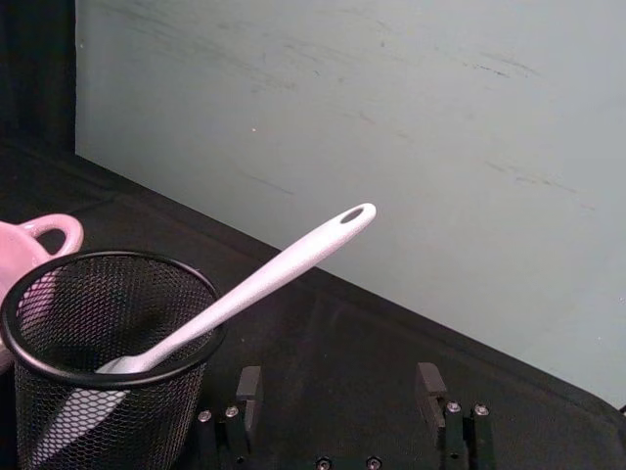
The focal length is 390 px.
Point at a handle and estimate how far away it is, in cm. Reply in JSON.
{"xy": [334, 234], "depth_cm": 16.8}
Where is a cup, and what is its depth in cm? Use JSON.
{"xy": [22, 254], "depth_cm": 25.2}
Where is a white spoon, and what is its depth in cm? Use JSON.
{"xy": [350, 222], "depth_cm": 16.8}
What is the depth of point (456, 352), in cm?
39.9
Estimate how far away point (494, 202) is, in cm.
65.6
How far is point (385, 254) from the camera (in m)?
0.750
